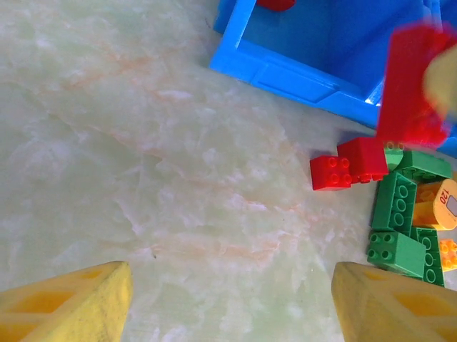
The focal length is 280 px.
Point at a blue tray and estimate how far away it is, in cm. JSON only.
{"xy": [316, 53], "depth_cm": 32.0}
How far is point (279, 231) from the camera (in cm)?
25.7
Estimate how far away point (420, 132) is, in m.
0.146
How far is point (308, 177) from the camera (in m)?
0.282
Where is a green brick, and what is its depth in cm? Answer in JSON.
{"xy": [394, 252], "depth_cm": 26.1}
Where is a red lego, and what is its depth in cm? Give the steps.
Position in the image: (329, 169)
Endpoints: (311, 175), (348, 170)
Apparent size = √((348 − 311)² + (175 − 170)²) = 37 px
Physical size ≈ 3.6 cm
Distance = focal length × physical size / apparent size = 280 × 3.6 / 37 = 27.2 cm
